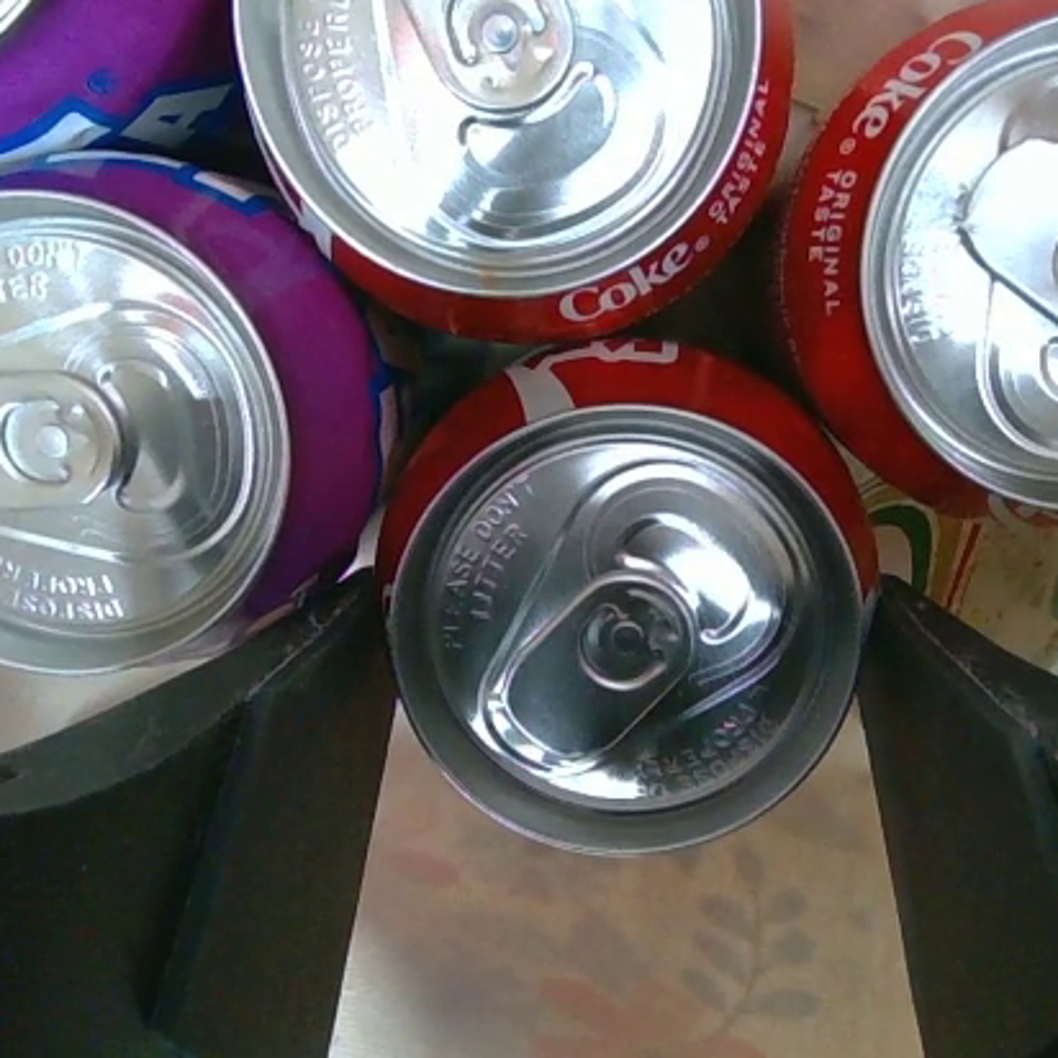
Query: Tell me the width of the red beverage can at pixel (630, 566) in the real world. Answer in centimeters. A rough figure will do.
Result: Around 6 centimeters.
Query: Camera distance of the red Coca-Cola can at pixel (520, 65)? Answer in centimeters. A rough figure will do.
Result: Around 10 centimeters.
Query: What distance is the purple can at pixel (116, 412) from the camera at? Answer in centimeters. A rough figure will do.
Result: Around 11 centimeters.
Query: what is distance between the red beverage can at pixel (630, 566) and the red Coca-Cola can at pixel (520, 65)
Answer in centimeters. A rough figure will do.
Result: Around 5 centimeters.
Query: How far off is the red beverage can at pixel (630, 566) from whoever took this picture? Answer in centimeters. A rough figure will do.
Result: Around 11 centimeters.
